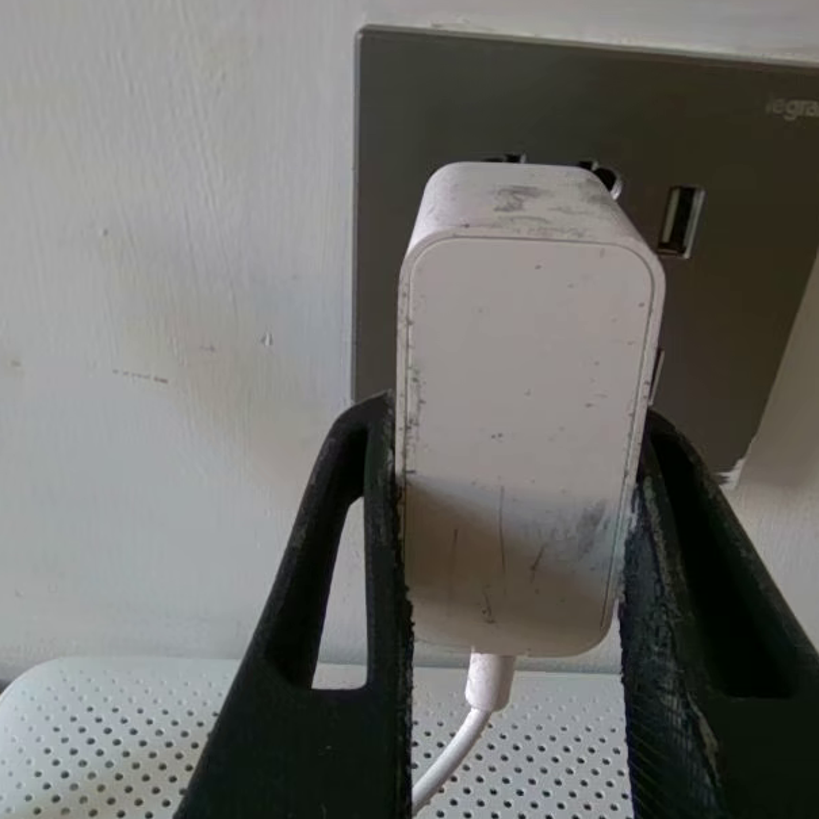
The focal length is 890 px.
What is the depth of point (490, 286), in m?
0.099
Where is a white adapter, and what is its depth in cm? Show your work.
Position in the image: (525, 400)
Endpoints: (397, 404), (646, 414)
Apparent size = √((646 − 397)² + (414 − 404)²) = 249 px
Physical size ≈ 3.0 cm
Distance = focal length × physical size ÷ apparent size = 890 × 3.0 ÷ 249 = 10.7 cm
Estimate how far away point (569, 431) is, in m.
0.107
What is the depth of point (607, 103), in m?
0.160
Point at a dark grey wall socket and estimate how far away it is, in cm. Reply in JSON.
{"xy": [750, 278], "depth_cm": 17.6}
